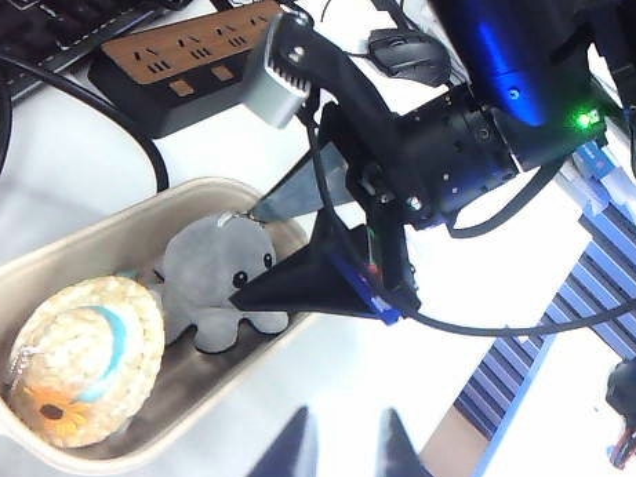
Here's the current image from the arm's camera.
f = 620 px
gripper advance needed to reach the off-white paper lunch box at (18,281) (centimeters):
16
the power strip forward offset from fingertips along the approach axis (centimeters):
38
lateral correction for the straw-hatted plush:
left
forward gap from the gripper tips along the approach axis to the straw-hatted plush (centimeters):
13
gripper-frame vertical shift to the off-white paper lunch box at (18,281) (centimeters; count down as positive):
11
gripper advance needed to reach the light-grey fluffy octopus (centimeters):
20
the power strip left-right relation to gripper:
left
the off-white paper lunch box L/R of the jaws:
left
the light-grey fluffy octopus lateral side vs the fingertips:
left
